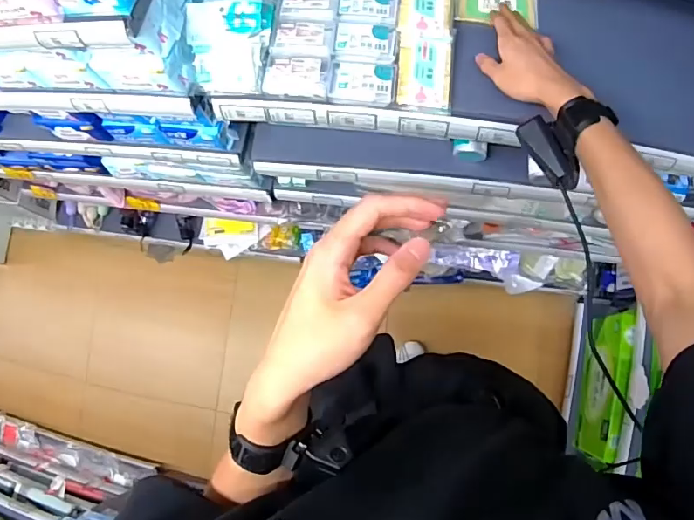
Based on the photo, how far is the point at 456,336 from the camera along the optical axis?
160.8 cm

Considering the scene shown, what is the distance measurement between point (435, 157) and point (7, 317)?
70.48 inches

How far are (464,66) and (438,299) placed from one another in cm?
100.0

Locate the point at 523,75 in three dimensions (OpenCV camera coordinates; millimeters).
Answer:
(196, -199, 544)

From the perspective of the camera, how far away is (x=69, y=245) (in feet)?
5.873

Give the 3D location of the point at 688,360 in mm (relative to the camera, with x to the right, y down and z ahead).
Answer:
(256, 75, 340)

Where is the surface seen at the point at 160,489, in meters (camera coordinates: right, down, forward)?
(-0.149, 0.189, 0.395)

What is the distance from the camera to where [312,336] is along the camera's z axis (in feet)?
1.113

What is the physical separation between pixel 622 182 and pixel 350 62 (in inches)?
14.20

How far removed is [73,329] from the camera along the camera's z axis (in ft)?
5.840

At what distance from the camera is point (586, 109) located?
1.620 feet

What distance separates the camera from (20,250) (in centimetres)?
181.1

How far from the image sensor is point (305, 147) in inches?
34.63

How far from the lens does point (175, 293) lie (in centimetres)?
173.4

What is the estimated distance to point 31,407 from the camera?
167.3 cm

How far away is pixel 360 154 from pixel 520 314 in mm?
933
